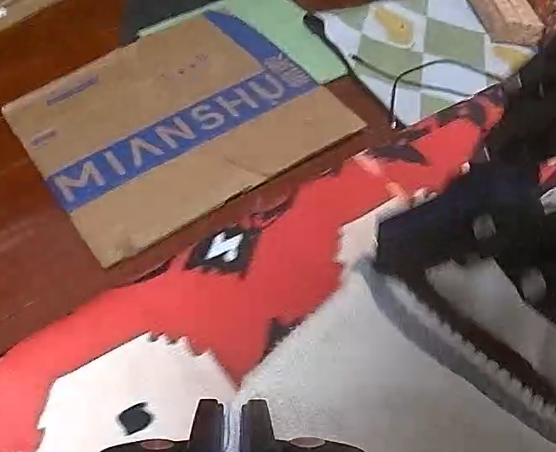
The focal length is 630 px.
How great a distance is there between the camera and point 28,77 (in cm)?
107.9

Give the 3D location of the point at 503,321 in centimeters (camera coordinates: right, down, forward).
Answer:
(9.0, 3.7, 23.8)

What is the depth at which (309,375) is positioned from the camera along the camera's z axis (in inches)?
8.44

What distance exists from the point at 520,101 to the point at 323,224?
104mm

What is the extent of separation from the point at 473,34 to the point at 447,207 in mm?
1169

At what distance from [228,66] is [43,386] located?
37.43 inches

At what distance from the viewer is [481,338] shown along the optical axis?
0.762ft

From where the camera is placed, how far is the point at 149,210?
2.980 ft

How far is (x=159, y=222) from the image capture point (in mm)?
896

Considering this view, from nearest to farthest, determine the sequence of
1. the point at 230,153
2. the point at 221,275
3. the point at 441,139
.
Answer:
the point at 221,275 → the point at 441,139 → the point at 230,153

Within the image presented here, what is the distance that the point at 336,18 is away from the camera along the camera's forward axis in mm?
1212

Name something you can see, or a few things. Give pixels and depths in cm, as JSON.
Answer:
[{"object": "soft cream sweater", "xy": [530, 441], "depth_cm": 20.9}]

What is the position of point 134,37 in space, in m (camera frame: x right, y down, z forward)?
(-0.270, -0.365, 1.155)

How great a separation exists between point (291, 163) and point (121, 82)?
34.7 cm

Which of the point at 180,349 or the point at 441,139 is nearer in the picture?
the point at 180,349

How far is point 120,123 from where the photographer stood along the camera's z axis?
3.297 ft

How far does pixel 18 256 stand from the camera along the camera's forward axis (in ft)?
2.794

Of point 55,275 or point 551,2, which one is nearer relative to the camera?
point 55,275
